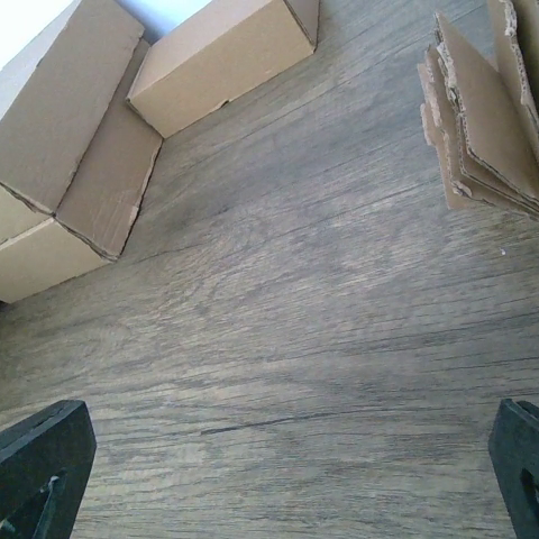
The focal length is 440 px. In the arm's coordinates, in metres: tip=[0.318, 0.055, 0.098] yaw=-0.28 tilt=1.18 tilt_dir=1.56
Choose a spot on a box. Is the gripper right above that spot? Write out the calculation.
Box: pixel (236, 44)
Spot straight below the gripper: (427, 495)
Error right in the image: about -0.079 m
Error up in the image: about 0.335 m
Image right, in the arm's axes = (cos(yaw), sin(yaw)) = (cos(-0.28), sin(-0.28)) = (0.961, -0.276)
Image up, in the arm's axes = (-sin(yaw), cos(yaw)) = (0.276, 0.961)
Move = error right * image right + error up * image up = -0.079 * (0.961, -0.276) + 0.335 * (0.276, 0.961) = (0.017, 0.344) m
Target = tip + move = (0.318, 0.055) + (0.017, 0.344) = (0.335, 0.399) m
Length of the move = sqrt(0.017^2 + 0.344^2) = 0.344 m
Lined up (within 0.02 m)? 0.344 >= 0.02, so no
